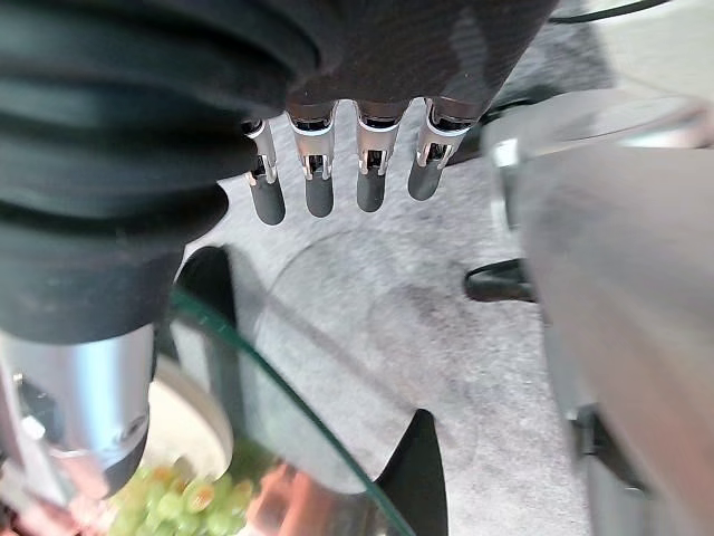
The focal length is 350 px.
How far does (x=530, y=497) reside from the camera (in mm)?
858

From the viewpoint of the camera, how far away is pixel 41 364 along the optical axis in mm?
62

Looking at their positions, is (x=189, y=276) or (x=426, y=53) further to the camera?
(x=189, y=276)

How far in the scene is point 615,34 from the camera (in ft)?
1.459

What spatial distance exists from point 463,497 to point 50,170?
110.5cm

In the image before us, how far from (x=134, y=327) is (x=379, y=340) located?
728 mm

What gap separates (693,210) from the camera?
0.129 m

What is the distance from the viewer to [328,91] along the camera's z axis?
0.268 feet

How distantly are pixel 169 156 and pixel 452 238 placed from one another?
61.3 centimetres

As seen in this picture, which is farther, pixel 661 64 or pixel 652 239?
pixel 661 64

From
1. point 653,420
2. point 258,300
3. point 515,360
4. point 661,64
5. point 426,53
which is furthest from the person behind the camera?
point 258,300

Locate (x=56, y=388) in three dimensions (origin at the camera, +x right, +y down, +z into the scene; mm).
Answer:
(-53, 19, 67)

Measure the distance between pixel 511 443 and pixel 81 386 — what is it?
91.4 centimetres

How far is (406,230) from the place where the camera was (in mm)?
634

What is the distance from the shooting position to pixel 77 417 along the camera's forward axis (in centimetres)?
7.3

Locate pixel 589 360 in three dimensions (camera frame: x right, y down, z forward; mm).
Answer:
(91, 27, 130)

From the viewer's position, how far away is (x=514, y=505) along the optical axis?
0.884 meters

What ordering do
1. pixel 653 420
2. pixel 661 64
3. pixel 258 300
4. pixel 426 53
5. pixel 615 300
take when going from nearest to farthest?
pixel 426 53, pixel 653 420, pixel 615 300, pixel 661 64, pixel 258 300

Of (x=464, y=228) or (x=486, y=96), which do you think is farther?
(x=464, y=228)

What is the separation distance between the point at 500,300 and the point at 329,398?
1.622ft

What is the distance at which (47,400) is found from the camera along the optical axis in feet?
0.221

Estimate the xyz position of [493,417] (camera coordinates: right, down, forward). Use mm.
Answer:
(335, 285, 782)
